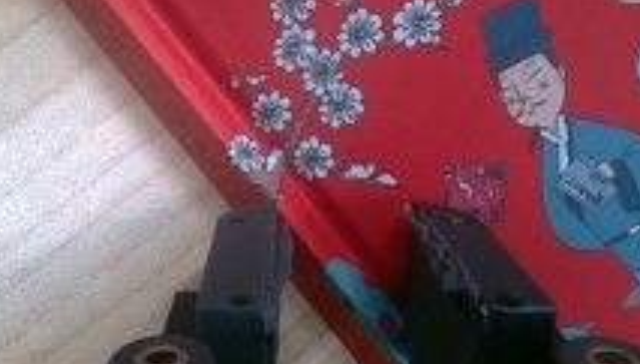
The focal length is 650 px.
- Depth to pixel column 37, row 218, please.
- About 9.8 centimetres
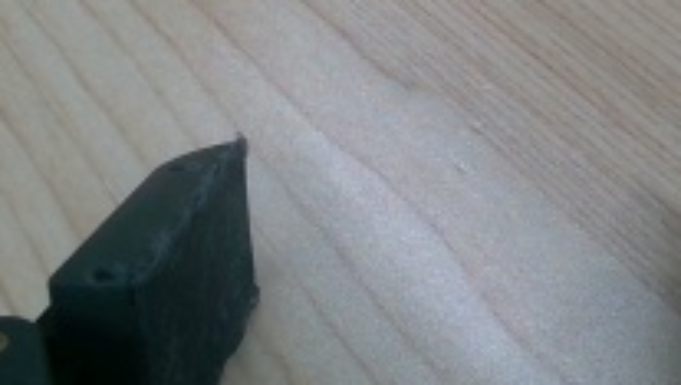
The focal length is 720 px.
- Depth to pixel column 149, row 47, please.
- About 13.1 centimetres
